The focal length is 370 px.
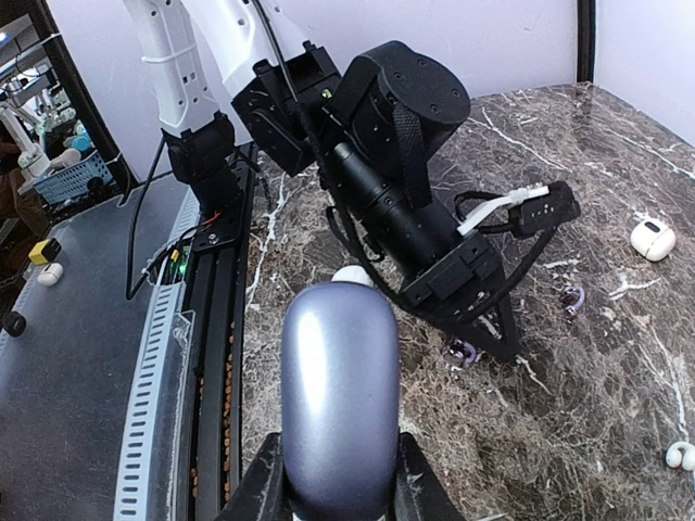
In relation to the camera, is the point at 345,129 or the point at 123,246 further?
the point at 123,246

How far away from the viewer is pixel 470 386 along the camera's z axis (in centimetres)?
26.0

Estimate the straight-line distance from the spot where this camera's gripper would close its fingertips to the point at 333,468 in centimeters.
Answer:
2.9

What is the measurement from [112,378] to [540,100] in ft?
2.550

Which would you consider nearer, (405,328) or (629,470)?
(629,470)

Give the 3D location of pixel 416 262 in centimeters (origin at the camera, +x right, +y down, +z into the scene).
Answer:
(5.3, 0.0, 24.3)

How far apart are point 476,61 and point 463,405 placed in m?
0.650

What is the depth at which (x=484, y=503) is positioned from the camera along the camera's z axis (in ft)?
0.644

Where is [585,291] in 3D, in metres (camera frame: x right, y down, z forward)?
(0.227, 0.027, 0.287)

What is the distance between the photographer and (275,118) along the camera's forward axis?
24.3 centimetres

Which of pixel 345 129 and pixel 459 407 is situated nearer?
pixel 345 129

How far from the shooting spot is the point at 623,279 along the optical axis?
0.924ft

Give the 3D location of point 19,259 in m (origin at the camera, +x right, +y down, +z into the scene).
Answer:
(-2.481, -0.012, 2.171)

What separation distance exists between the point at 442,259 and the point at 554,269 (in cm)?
17.1

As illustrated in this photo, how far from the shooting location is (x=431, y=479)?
68 mm

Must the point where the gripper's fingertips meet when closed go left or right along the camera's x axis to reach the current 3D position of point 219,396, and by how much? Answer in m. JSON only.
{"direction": "left", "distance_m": 0.104}

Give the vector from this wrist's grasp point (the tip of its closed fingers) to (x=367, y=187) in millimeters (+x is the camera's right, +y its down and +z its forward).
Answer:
(20, -101, 149)

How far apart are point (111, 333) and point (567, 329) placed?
1.591 ft

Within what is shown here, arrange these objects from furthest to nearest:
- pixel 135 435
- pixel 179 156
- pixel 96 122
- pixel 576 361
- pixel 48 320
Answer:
pixel 96 122 → pixel 48 320 → pixel 179 156 → pixel 135 435 → pixel 576 361

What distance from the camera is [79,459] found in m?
0.273

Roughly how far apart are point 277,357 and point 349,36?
1.798 ft

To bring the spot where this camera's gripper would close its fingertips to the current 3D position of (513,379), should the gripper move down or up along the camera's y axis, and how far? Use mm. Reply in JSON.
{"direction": "down", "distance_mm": 38}

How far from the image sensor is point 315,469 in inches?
2.65

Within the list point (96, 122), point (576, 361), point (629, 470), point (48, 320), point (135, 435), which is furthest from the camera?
point (96, 122)

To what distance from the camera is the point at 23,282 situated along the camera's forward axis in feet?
1.786

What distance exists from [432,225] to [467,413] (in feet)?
0.456

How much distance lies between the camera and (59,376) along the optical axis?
0.358 metres
